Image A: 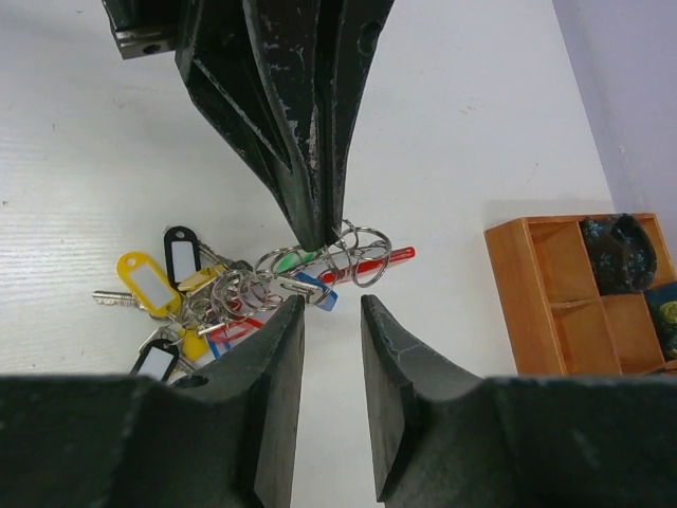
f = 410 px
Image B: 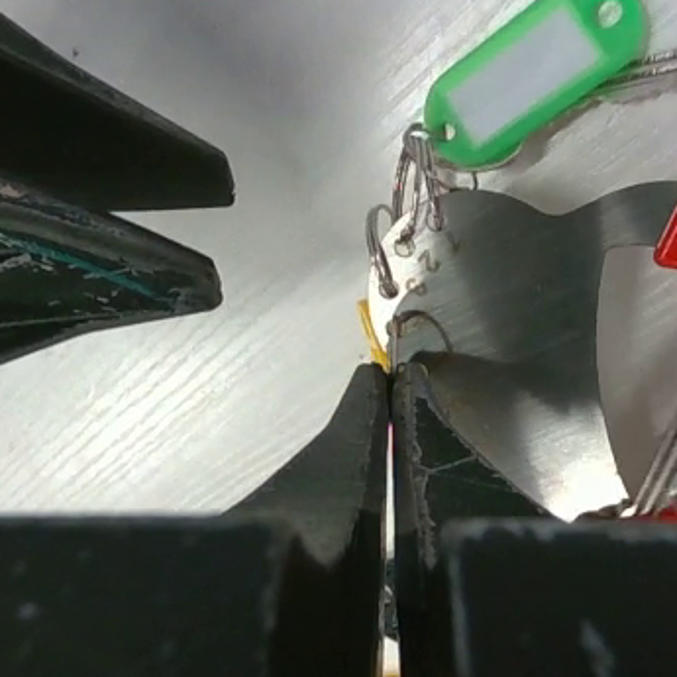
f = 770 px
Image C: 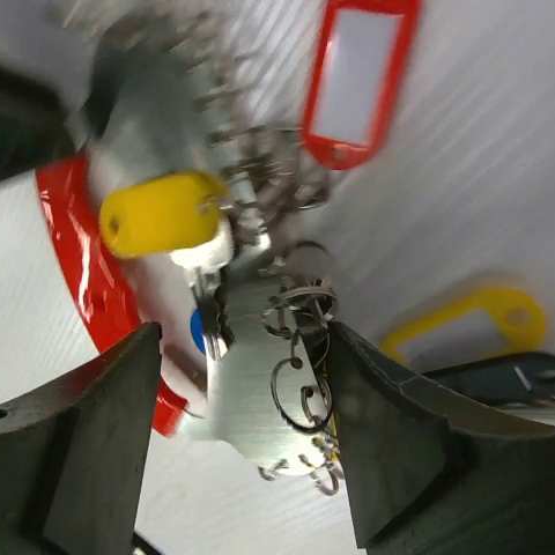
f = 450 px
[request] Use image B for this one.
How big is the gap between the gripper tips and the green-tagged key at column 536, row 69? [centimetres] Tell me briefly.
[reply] 6.8 cm from the fingertips.
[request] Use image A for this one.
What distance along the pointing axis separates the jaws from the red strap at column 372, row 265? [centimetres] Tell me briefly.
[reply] 2.7 cm along the approach axis.
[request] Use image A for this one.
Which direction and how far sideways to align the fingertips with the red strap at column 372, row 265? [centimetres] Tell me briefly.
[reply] About 1.7 cm to the right, I think.
